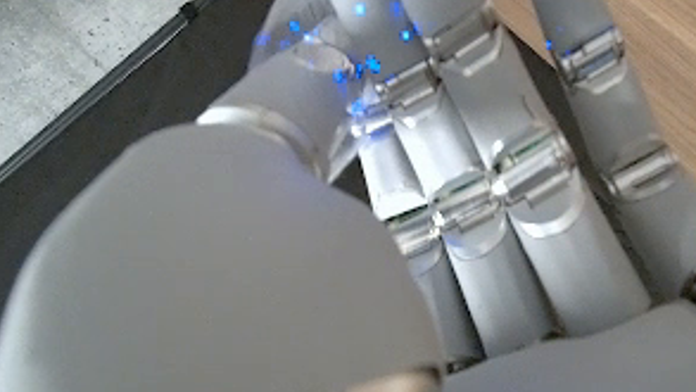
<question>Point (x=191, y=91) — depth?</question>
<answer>Roughly 35.0 in.</answer>
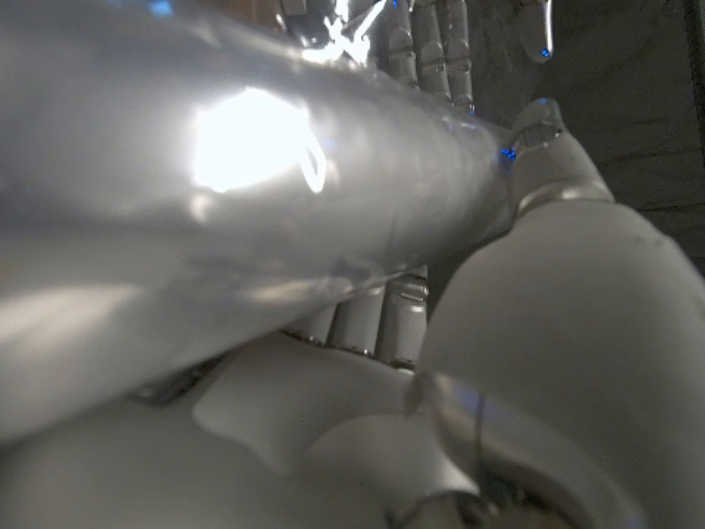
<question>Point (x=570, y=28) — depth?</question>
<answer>Roughly 25.2 in.</answer>
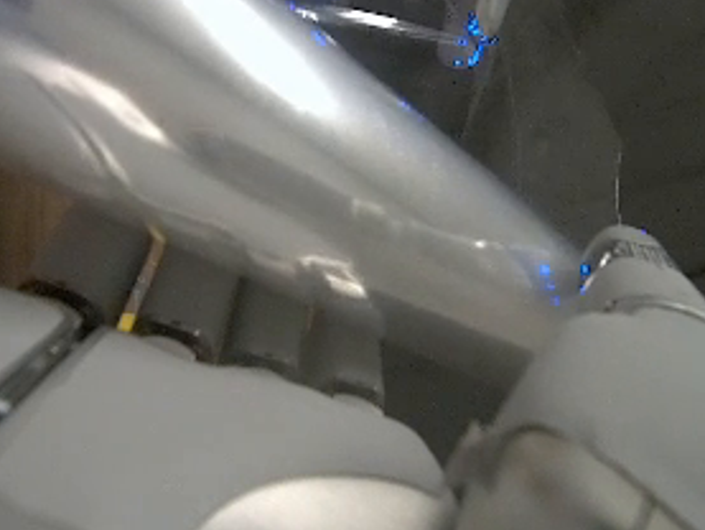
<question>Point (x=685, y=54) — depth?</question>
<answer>Roughly 27.5 in.</answer>
